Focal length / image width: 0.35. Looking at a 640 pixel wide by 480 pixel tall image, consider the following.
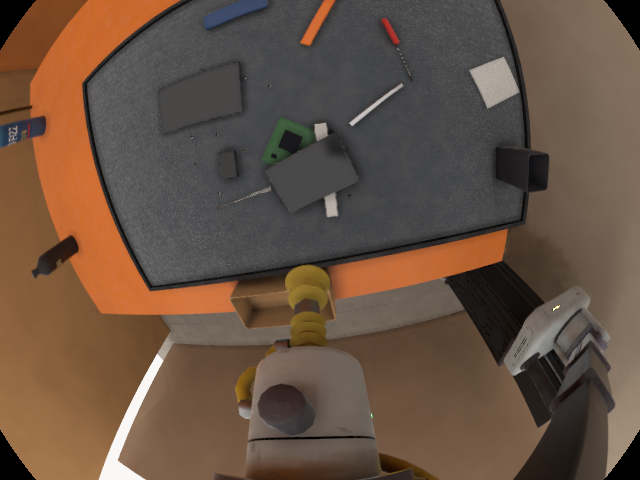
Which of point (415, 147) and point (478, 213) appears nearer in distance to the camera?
point (415, 147)

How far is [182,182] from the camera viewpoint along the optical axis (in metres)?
0.500

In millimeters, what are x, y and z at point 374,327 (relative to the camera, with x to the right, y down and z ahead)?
(466, 749, 1781)

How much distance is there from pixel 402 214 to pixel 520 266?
1.193 m

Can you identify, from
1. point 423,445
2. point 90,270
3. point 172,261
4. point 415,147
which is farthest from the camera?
point 423,445

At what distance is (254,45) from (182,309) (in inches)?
35.09

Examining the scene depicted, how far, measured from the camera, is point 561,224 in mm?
634

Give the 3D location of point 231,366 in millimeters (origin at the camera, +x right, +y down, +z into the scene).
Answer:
(-812, 1161, 1721)

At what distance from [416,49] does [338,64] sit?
192mm

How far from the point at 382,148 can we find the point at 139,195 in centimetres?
68.9

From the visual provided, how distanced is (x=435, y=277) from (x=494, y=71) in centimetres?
63.9

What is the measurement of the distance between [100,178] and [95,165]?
0.172 feet

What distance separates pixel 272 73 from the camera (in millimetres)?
389

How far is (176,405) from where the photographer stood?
1.314 meters

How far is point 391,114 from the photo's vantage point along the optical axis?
426 millimetres

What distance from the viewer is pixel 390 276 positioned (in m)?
0.635

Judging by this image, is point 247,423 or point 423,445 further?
point 247,423

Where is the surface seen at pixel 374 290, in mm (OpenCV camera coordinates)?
(166, 154, 658)

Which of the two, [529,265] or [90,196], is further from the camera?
[529,265]

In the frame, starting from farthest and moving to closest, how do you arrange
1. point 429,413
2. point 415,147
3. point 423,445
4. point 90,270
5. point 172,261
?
point 429,413
point 423,445
point 90,270
point 172,261
point 415,147

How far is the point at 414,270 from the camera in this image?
2.050ft

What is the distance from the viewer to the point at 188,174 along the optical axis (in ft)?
1.610

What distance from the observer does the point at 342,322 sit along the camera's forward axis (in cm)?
175.2
